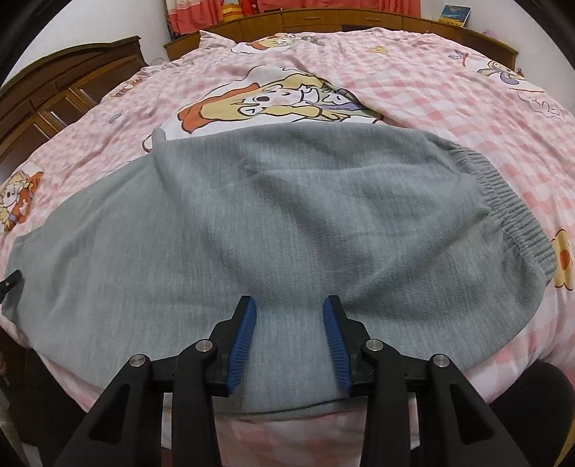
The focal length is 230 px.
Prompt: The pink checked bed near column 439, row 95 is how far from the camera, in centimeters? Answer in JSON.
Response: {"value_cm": 22.6}

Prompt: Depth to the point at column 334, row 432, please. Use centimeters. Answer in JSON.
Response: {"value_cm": 7.1}

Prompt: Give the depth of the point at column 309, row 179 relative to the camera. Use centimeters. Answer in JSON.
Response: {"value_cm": 12.8}

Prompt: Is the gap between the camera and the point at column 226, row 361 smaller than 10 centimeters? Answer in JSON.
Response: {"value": true}

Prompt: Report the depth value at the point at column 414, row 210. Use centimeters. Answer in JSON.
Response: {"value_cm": 10.7}

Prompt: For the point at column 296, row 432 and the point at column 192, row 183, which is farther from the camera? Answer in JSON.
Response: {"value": "point at column 192, row 183"}

